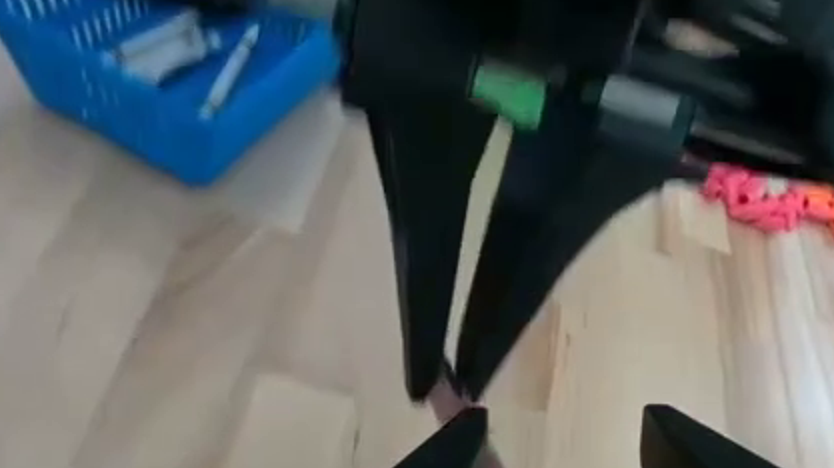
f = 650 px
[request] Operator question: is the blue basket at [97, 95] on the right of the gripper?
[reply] No.
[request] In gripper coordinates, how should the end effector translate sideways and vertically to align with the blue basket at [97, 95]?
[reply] Left by 18.9cm, up by 4.8cm.
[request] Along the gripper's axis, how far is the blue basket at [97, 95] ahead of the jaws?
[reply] About 19.6cm.
